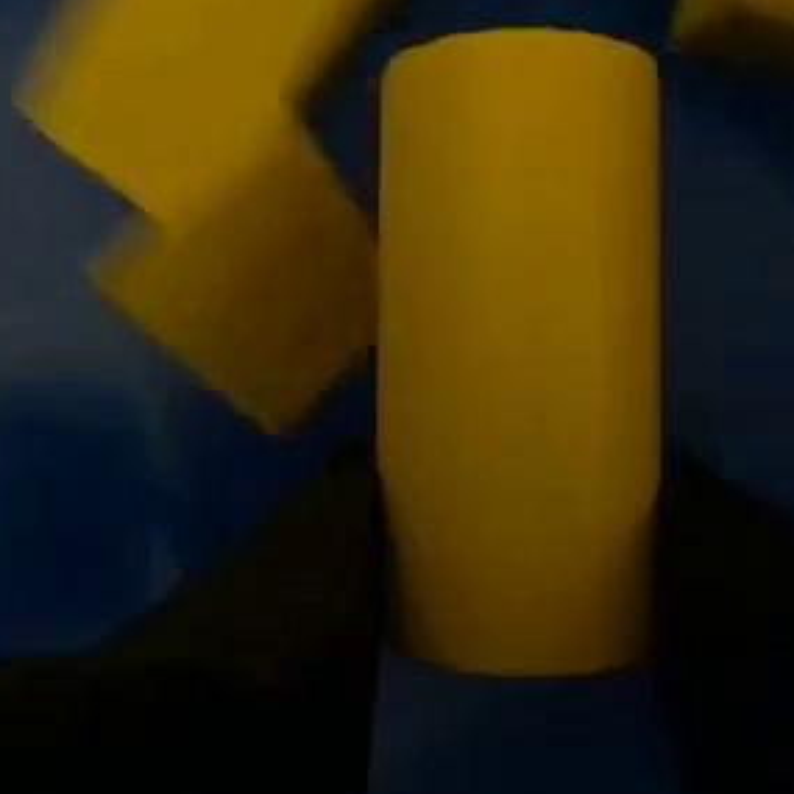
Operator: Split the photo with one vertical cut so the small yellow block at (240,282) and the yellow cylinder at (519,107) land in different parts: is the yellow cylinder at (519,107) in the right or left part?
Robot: right
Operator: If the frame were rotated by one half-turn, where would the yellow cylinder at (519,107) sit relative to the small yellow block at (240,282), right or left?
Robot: left
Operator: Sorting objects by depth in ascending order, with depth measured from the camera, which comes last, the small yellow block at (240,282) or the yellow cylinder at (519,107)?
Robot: the small yellow block
